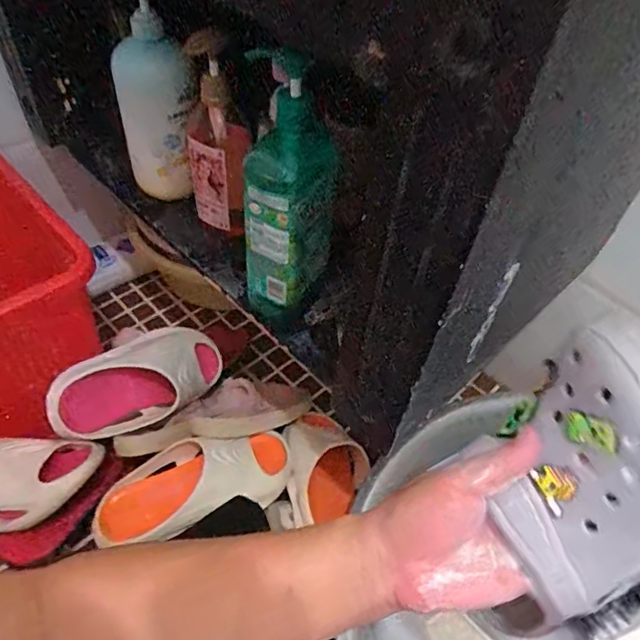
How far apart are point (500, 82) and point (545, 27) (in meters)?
0.053

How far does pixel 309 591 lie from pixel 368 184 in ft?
1.151

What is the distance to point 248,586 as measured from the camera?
293 millimetres

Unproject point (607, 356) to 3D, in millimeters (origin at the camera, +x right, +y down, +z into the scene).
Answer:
(145, 19, 266)

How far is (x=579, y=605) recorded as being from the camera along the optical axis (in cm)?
29.8

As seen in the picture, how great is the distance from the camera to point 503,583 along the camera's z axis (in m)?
0.296

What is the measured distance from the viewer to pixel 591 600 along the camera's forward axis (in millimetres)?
296

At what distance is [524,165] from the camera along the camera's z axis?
0.559m

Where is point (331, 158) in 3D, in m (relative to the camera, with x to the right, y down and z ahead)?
(0.010, -0.138, 0.451)

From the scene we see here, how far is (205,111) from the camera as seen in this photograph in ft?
1.936

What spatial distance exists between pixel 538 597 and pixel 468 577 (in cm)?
4.7

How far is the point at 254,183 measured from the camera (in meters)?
0.475

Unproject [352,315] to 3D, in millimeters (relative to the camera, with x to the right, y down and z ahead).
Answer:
(38, -5, 615)

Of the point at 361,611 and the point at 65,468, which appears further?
the point at 65,468

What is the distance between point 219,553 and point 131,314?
0.842 metres

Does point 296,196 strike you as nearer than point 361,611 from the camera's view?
No

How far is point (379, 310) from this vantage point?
0.621 metres

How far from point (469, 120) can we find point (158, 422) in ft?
1.878

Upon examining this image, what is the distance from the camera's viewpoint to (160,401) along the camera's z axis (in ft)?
2.535

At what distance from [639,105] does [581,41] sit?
127 millimetres

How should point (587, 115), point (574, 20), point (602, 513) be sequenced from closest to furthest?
point (602, 513) < point (574, 20) < point (587, 115)

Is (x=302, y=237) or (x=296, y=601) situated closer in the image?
(x=296, y=601)

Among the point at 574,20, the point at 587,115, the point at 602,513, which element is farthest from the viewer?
the point at 587,115
